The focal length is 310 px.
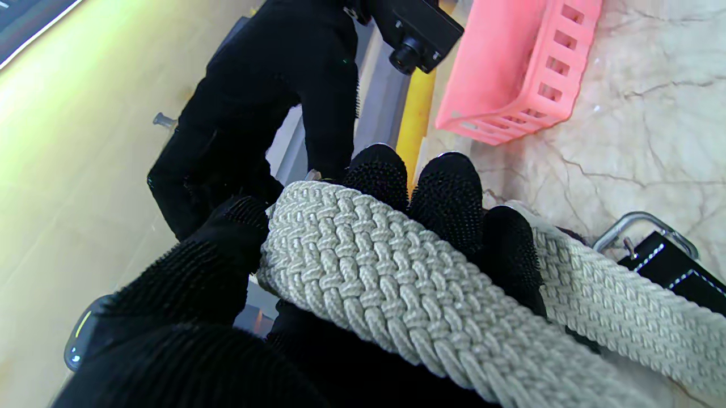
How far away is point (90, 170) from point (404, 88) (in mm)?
577

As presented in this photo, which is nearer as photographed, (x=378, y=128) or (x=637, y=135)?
(x=637, y=135)

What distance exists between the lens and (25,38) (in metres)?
0.425

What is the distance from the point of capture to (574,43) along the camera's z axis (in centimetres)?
26.5

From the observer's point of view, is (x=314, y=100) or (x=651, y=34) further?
(x=651, y=34)

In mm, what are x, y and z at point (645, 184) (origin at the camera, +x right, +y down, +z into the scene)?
(180, -19, 190)

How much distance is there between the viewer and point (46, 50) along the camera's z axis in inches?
16.94

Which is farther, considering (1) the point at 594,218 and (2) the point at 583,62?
(2) the point at 583,62

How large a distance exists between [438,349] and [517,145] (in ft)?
1.060

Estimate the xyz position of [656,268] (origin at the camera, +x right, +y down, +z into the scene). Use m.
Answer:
(0.160, 0.029, 0.163)

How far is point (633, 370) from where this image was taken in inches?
5.98

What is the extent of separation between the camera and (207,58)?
1.724 ft

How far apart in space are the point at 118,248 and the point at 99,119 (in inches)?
7.39

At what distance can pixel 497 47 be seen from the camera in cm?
35.4

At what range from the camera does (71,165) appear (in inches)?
15.41

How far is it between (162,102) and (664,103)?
0.568 m

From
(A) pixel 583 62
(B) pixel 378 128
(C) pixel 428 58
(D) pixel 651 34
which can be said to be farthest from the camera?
(B) pixel 378 128

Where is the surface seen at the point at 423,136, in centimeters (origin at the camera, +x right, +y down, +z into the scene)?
(14.6, -16.6, 65.6)

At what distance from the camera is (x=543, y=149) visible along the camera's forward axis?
0.948ft

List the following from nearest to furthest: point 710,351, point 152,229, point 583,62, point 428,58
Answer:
point 710,351, point 428,58, point 583,62, point 152,229

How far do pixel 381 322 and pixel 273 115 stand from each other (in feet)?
0.441

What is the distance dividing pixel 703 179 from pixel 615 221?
0.158ft

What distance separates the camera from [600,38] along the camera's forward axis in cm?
26.0
